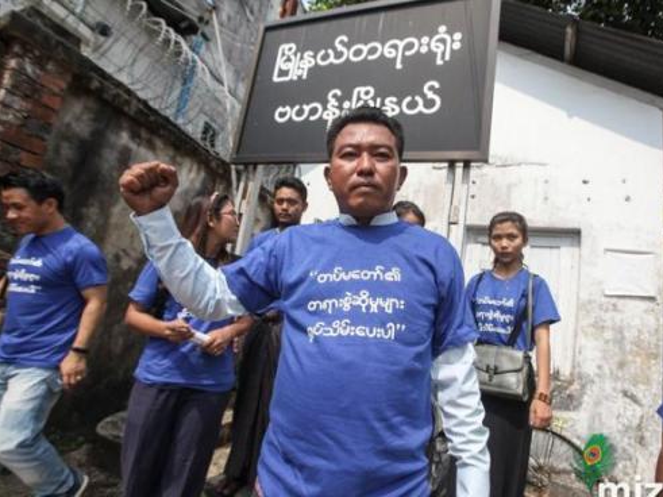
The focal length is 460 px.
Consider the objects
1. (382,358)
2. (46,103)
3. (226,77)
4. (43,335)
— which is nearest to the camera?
(382,358)

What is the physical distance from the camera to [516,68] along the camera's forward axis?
19.7 feet

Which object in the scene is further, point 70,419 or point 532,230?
point 532,230

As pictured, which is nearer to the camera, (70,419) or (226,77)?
(70,419)

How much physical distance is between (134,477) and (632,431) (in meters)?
4.80

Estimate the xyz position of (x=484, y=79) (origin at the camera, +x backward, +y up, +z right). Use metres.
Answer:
(-2.45, 0.93, 0.84)

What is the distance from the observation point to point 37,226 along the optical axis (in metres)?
2.71

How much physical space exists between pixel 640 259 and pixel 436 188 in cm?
254

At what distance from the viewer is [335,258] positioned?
1.35 metres

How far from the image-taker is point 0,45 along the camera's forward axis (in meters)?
3.03

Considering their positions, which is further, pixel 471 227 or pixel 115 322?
pixel 471 227

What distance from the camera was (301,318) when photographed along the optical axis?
1.33m

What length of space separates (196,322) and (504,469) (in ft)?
6.42

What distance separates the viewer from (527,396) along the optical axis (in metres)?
2.61

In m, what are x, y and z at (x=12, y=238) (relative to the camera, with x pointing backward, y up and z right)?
(-3.15, 0.07, -2.09)

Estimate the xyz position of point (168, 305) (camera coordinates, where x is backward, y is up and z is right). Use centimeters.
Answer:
(-245, -30, -85)

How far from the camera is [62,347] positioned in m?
2.66

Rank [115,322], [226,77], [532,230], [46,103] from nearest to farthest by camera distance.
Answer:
[46,103]
[115,322]
[532,230]
[226,77]

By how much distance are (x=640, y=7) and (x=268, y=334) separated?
7.94 metres

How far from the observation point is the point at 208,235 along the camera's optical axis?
262 cm

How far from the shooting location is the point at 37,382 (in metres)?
2.56

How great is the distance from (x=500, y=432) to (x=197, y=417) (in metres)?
1.73

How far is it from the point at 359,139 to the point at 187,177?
12.2ft
